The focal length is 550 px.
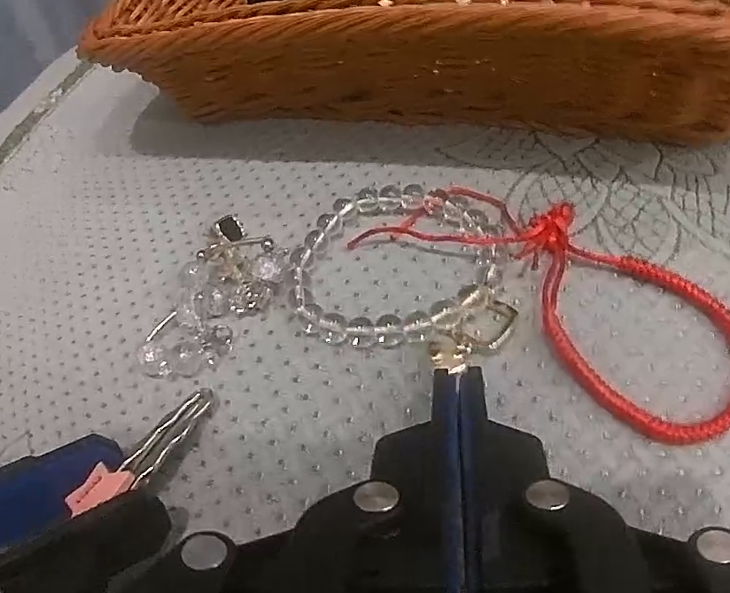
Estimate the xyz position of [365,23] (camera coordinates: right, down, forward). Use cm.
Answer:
(-0.2, -7.2, 13.4)

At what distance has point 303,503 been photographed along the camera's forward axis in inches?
4.73

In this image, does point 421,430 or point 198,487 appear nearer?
point 421,430

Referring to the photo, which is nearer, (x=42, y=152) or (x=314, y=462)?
(x=314, y=462)

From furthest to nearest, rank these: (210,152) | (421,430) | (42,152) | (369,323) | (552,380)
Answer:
1. (42,152)
2. (210,152)
3. (369,323)
4. (552,380)
5. (421,430)

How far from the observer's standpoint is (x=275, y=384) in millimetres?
142

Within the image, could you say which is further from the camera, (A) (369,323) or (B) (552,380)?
(A) (369,323)

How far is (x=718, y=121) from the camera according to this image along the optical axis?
0.467 feet

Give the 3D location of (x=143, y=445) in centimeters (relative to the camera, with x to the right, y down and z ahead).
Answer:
(-6.0, 4.0, 13.5)

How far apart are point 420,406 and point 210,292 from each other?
3.02 inches

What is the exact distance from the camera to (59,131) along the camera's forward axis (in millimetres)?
283

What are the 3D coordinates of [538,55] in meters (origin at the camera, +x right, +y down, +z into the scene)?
(0.047, -0.068, 0.137)

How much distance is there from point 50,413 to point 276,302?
0.087 metres

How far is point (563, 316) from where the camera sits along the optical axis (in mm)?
132

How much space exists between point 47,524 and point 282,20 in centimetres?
15.2

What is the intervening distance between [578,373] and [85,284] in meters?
0.170

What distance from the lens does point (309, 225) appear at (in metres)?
0.175

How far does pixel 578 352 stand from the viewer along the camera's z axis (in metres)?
0.120

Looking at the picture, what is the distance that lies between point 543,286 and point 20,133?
351mm

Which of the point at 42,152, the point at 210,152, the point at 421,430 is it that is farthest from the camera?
the point at 42,152

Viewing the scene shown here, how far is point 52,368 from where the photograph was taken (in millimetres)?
166

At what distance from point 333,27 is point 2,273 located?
0.185 metres

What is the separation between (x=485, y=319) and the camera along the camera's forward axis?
0.452 feet
